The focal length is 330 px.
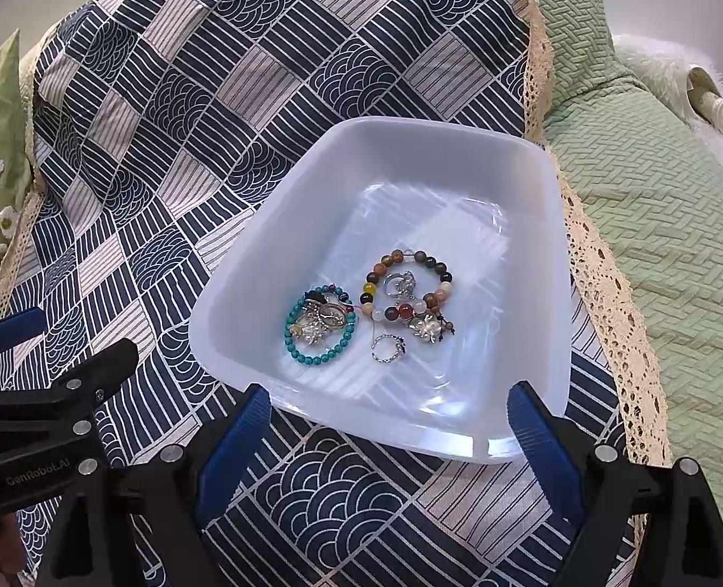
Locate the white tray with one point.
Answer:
[237,313]

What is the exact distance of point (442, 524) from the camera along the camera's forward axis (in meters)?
0.156

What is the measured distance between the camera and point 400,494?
170mm

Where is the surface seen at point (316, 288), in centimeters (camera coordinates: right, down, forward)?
(-3.6, -0.4, 26.4)

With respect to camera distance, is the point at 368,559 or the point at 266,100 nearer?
the point at 368,559

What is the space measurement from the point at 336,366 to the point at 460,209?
0.635ft

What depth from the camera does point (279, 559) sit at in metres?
0.151

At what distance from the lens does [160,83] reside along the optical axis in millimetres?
275

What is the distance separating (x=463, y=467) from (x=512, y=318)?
11.1 cm

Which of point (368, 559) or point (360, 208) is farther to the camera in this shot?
point (360, 208)

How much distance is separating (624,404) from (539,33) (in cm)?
34.0

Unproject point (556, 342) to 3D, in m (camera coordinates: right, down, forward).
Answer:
(0.100, 0.025, 0.150)

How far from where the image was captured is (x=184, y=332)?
0.252m

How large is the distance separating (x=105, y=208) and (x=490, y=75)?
525 mm

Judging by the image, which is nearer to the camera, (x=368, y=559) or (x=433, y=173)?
(x=368, y=559)

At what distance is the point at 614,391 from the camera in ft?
0.517

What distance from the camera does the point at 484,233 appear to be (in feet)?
0.948

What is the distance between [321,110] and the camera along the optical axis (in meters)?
0.307

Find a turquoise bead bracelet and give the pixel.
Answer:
(302, 351)
